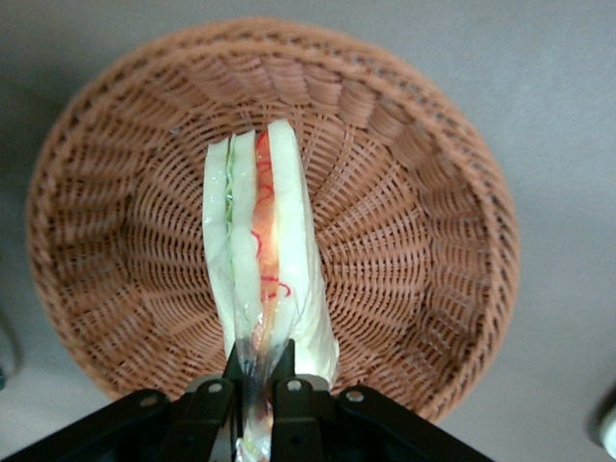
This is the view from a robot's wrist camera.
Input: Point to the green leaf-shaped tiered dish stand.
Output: green leaf-shaped tiered dish stand not visible
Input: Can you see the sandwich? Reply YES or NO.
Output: YES
